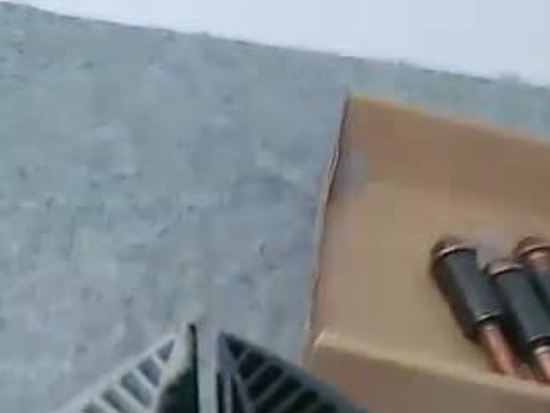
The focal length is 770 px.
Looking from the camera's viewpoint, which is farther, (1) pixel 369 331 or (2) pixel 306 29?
(2) pixel 306 29

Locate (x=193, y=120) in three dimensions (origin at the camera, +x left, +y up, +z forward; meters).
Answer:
(0.042, 0.045, 0.399)

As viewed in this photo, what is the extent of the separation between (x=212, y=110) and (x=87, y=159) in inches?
3.18

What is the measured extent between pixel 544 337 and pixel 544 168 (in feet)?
0.312

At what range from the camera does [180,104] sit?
0.408 metres

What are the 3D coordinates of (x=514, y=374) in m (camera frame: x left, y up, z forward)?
(-0.090, -0.063, 0.289)

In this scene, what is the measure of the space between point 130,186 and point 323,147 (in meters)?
0.107

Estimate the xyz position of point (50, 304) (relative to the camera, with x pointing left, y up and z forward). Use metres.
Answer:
(0.083, -0.036, 0.285)

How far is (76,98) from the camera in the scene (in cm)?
39.5

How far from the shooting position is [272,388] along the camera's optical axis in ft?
0.349

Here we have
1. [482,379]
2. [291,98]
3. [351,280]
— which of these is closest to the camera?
[482,379]

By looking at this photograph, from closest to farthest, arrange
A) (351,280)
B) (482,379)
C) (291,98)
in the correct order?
1. (482,379)
2. (351,280)
3. (291,98)

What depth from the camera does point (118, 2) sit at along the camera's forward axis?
18.24 inches

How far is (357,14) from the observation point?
47.6cm

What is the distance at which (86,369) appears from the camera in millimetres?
266

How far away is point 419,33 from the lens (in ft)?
1.597

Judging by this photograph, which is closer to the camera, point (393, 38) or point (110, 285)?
point (110, 285)

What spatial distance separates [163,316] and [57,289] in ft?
0.135

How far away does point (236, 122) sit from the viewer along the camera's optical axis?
40.4cm

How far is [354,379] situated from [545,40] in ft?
1.088

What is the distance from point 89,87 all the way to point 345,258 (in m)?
0.169

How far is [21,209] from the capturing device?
324 mm
